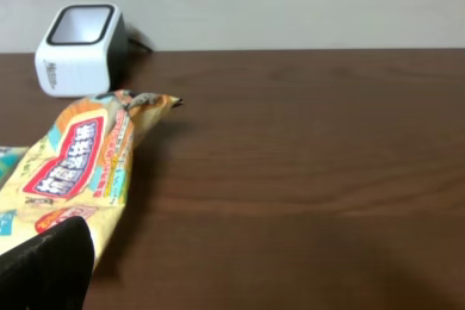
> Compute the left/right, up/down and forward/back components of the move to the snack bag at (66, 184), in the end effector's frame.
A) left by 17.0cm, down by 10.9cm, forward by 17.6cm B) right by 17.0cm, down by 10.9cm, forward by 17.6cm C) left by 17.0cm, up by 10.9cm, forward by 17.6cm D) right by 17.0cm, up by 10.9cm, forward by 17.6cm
A
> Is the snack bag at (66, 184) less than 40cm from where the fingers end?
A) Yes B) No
A
